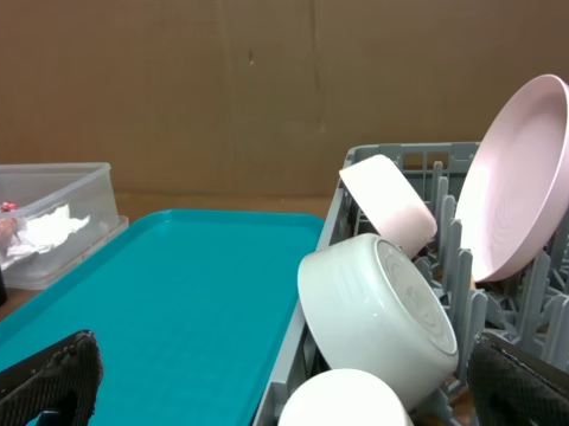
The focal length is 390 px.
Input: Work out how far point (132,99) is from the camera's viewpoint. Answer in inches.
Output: I'd say 26.9 inches.
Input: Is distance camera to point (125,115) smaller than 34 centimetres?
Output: No.
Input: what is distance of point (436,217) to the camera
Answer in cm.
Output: Estimated at 47.5 centimetres.
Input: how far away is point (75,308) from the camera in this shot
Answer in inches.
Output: Depth: 17.0 inches.
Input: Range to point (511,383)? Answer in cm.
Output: Looks like 7.8 centimetres.
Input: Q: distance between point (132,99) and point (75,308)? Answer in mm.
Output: Roughly 400 millimetres in a straight line.
